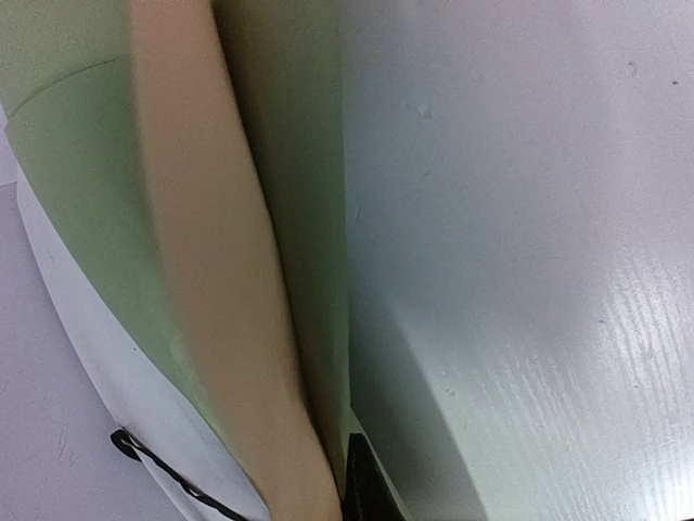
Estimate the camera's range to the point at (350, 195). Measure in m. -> 0.131m
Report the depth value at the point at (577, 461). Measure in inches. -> 4.4in
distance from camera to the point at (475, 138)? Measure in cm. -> 10.0cm
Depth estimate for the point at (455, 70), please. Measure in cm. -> 9.6cm
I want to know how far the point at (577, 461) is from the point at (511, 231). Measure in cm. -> 9.7cm
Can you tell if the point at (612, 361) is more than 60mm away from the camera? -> Yes
